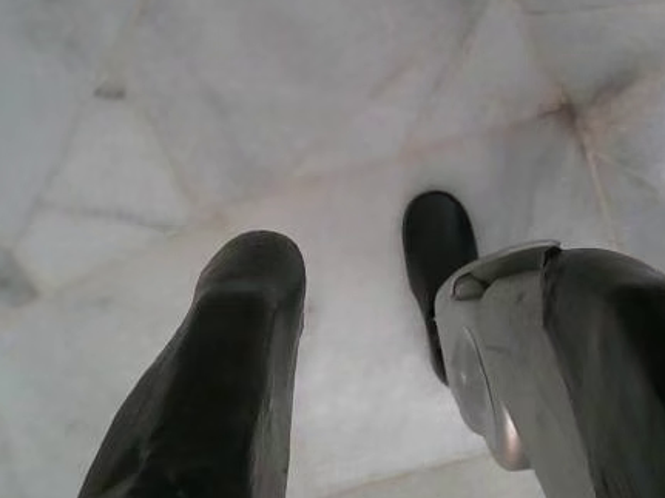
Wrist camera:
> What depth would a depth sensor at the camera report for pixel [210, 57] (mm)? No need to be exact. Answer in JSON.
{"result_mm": 639}
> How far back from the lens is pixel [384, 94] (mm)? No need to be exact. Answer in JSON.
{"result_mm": 622}
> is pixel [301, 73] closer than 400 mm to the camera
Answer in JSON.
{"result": false}
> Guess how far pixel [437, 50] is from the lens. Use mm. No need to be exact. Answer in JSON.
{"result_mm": 610}
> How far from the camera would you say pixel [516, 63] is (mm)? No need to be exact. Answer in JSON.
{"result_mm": 602}
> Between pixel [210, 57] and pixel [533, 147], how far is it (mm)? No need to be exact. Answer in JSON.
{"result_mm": 343}
